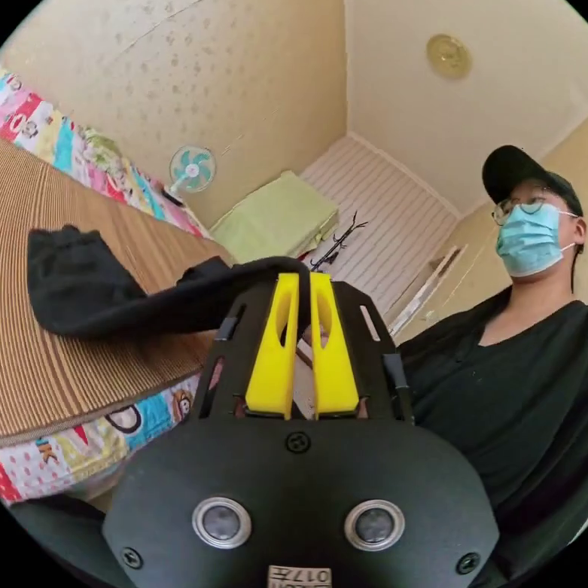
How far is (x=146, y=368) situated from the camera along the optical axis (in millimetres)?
393

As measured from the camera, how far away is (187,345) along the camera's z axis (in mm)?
573

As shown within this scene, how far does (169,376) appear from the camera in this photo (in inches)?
17.24

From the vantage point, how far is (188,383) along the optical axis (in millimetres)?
477

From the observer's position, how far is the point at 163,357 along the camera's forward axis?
0.461m

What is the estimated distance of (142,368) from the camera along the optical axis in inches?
15.11

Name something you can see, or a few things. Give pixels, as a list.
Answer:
- ribbed brown mat [34, 359]
- black pants [86, 285]
- bright patterned sheet [56, 462]

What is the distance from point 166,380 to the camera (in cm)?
42.4
